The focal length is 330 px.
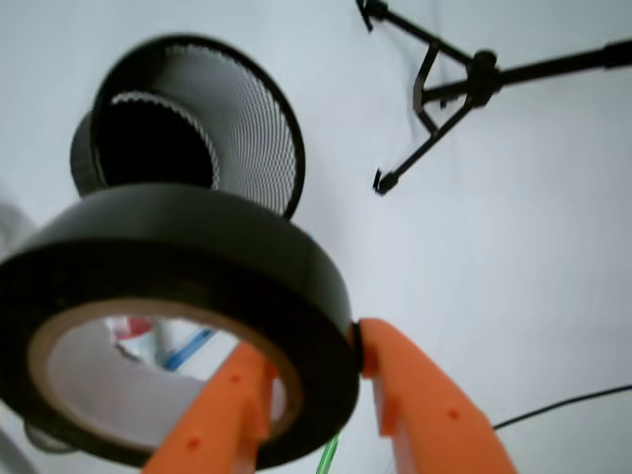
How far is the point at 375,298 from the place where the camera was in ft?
1.308

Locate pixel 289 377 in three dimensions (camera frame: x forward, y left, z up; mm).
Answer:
(84, 9, -34)

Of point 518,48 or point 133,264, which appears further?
point 518,48

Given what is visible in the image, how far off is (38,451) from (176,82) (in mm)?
231

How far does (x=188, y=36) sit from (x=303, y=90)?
0.178m

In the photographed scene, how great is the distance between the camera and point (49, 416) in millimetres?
94

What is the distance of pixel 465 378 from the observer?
592 millimetres

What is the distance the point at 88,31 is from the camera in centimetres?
19.0

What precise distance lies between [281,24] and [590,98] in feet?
1.145

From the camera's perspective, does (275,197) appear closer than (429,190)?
Yes

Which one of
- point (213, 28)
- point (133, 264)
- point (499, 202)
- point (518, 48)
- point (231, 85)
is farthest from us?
point (499, 202)

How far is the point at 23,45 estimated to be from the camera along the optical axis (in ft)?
0.565

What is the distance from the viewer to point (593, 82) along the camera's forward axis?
370 mm

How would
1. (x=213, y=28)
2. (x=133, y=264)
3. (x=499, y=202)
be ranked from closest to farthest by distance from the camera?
(x=133, y=264), (x=213, y=28), (x=499, y=202)

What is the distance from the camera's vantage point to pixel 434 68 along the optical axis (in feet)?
1.329

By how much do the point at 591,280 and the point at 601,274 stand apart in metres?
0.017

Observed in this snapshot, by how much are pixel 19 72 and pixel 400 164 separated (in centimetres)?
33.7

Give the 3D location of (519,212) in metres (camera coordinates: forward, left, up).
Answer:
(0.470, -0.268, 0.043)

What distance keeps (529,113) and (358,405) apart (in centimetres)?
41.1

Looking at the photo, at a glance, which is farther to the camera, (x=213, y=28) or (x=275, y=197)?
(x=213, y=28)

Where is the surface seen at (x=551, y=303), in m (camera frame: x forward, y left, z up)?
(0.501, -0.332, -0.089)

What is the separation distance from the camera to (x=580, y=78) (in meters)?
0.375

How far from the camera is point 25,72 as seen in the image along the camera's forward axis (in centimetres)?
17.4
